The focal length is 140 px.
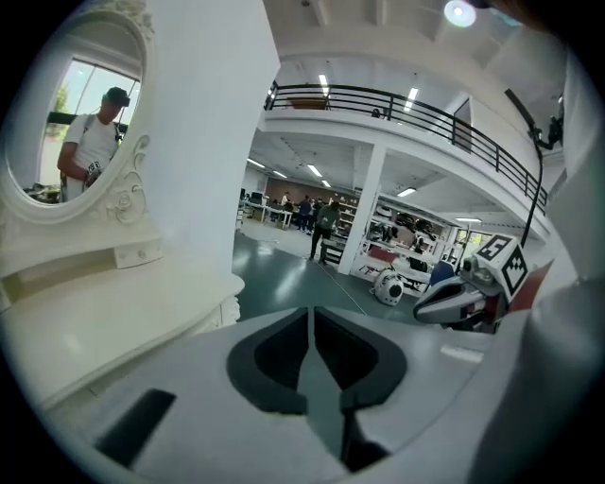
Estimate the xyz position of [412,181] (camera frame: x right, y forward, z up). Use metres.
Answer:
(2.981, 3.261, 1.699)

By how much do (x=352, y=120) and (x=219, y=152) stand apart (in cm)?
260.3

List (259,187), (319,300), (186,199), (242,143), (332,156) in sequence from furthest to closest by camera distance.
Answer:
(259,187) > (332,156) > (319,300) > (242,143) > (186,199)

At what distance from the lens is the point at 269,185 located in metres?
5.205

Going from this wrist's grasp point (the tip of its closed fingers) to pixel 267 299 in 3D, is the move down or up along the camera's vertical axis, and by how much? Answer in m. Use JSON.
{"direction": "down", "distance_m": 0.616}

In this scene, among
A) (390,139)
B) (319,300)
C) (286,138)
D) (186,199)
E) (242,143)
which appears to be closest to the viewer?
(186,199)

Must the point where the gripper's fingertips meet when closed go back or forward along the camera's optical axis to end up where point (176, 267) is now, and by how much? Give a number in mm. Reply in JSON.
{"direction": "forward", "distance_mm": 274}

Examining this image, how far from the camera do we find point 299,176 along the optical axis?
4.917 m

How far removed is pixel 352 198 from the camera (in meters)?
4.928

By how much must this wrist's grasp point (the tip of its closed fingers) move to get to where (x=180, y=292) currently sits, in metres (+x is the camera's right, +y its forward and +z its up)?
(-0.352, 0.193, -0.086)

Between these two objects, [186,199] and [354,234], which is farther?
[354,234]

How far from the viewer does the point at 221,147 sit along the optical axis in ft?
2.063

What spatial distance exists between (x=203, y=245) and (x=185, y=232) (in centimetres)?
15.2

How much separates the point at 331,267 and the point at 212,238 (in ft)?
8.258

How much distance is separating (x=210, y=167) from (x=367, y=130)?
2.773 m

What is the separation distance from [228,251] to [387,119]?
3480 mm

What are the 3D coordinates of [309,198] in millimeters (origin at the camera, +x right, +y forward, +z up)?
(143, 5188, 1636)

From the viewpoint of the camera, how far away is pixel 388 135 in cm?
204.5

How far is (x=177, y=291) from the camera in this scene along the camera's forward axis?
0.300m

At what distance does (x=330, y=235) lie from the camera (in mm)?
3481

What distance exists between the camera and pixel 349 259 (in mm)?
2758

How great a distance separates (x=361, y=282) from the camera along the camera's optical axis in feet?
8.584

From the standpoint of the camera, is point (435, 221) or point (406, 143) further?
point (435, 221)

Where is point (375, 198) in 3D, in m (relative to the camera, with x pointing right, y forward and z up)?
(1.307, 2.449, 0.818)

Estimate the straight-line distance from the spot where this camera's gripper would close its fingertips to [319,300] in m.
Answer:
1.830

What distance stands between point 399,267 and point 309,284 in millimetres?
2110

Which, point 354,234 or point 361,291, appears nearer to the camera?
point 361,291
